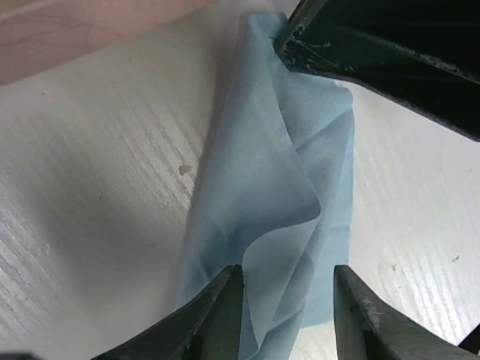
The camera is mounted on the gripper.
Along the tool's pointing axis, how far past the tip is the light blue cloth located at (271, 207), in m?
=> Around 0.022m
